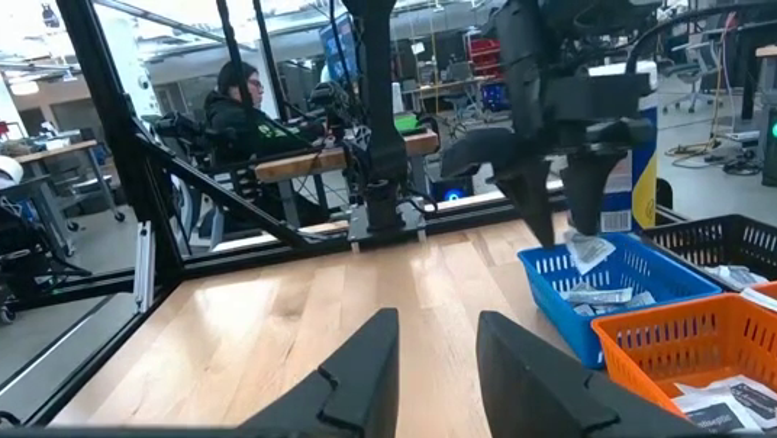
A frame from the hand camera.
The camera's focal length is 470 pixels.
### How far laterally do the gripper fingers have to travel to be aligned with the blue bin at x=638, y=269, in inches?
Roughly 9.2 inches to the right.

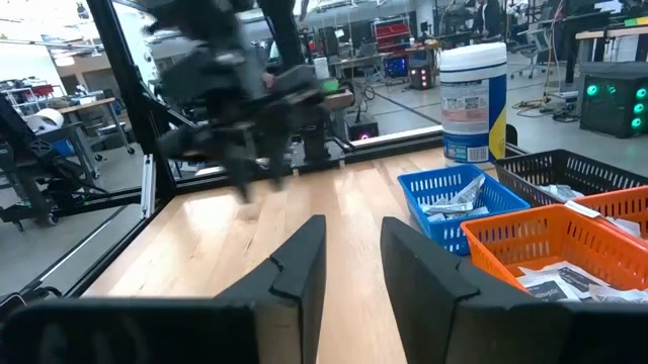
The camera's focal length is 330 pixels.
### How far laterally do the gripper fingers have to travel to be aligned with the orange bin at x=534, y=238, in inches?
Roughly 8.8 inches to the right.

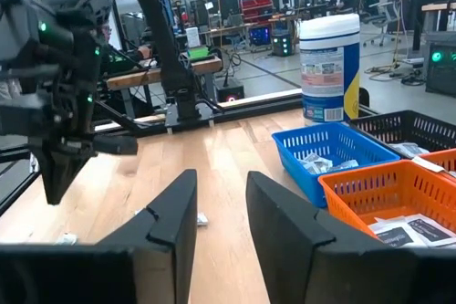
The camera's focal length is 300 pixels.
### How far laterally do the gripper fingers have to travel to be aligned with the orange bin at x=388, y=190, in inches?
Roughly 9.0 inches to the right.

